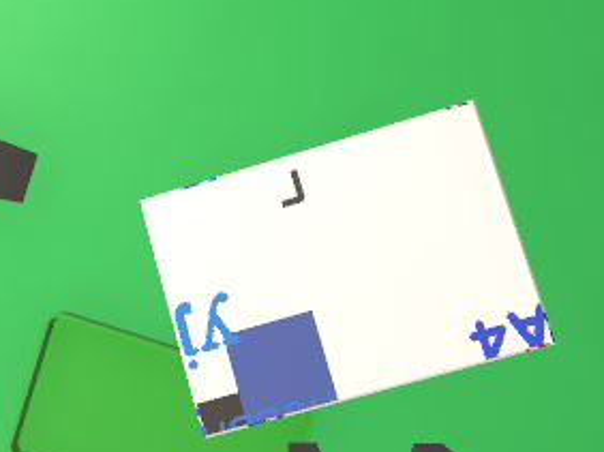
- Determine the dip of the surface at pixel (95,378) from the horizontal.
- About 0 deg
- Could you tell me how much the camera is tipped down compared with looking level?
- About 87 deg
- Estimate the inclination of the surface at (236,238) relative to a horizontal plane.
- About 0 deg
